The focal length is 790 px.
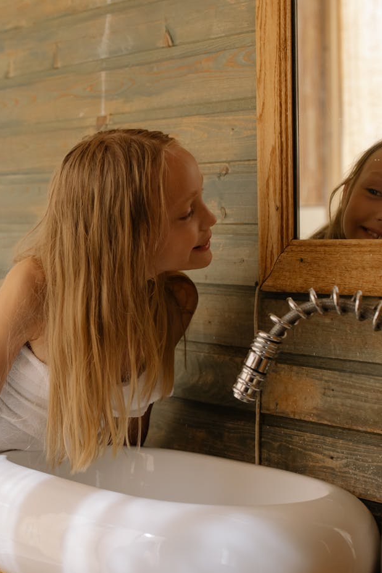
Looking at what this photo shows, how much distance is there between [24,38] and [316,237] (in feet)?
3.30

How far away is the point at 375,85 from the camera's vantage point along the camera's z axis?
3.93ft

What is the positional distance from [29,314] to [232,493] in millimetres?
446

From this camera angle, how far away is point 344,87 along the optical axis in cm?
124

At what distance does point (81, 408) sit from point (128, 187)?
0.36 metres

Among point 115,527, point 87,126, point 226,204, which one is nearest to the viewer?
point 115,527

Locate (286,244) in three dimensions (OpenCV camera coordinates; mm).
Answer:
(163, -71, 1347)

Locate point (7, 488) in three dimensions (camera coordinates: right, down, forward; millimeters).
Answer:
(-260, 287, 1133)

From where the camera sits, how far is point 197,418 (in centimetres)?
155

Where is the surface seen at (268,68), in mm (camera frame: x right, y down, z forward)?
(135, -377, 1361)

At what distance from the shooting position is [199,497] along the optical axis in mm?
1339

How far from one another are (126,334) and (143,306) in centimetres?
6

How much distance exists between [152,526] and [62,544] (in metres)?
0.14

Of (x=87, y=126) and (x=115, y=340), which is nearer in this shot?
(x=115, y=340)

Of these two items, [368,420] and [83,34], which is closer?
[368,420]

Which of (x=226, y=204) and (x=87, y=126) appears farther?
(x=87, y=126)

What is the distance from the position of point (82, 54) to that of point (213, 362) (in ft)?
2.50

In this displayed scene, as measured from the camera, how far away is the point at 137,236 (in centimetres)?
129

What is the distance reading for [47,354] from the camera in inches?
53.3

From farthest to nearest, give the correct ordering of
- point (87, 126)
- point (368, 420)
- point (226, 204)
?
point (87, 126)
point (226, 204)
point (368, 420)

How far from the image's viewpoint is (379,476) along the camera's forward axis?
1.24 metres

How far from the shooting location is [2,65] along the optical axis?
1981mm

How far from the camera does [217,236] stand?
4.94 ft
